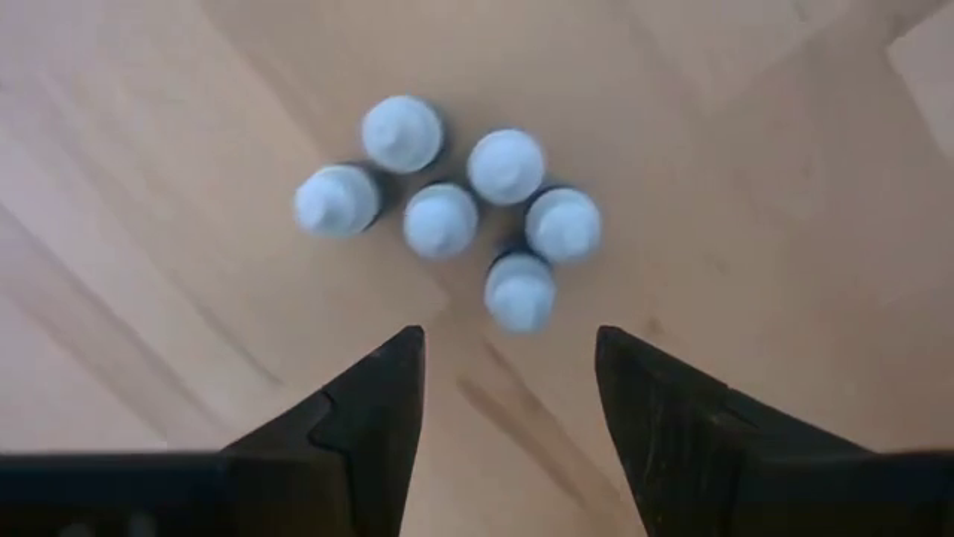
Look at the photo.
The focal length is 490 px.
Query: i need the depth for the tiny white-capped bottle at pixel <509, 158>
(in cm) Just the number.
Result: 10
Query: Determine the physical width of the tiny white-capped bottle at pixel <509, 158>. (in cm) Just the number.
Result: 2
